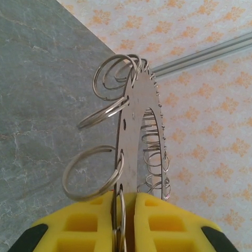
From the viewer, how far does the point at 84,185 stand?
0.40 m

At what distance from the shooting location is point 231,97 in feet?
2.28

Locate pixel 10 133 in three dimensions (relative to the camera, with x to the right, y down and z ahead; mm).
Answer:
(-166, 11, 291)

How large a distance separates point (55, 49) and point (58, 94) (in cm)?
9.9

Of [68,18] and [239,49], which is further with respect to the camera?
[239,49]

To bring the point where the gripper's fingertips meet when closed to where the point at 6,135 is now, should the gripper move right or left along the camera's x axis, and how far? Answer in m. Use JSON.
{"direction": "left", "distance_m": 0.167}

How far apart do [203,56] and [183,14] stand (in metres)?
0.22

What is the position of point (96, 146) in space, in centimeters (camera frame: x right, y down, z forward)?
(-6.5, 4.5, 45.2)

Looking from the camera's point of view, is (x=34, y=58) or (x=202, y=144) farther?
(x=202, y=144)

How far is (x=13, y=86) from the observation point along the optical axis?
1.021 feet

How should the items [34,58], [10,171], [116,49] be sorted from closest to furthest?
[10,171]
[34,58]
[116,49]

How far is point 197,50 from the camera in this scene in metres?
0.74

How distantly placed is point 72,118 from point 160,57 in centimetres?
47.6

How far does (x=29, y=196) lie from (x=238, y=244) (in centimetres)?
61.8

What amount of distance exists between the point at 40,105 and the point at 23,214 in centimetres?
17.1

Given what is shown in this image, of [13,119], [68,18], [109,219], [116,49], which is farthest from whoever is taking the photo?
[116,49]

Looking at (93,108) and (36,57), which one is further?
(93,108)

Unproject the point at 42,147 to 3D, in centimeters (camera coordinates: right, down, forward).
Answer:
(-13.7, 3.5, 33.5)

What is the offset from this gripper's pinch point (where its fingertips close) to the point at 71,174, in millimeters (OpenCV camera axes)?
(-100, 54, 287)

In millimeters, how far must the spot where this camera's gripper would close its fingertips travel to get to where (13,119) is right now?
268

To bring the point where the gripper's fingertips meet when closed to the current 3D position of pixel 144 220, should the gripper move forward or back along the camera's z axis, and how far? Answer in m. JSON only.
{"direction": "back", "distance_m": 0.026}

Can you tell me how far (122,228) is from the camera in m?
0.07

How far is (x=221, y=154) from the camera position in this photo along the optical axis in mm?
676

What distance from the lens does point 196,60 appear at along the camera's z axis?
753 millimetres

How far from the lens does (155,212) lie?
7.2 cm

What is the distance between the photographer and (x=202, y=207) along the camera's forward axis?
67.4 cm

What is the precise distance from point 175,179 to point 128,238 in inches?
27.49
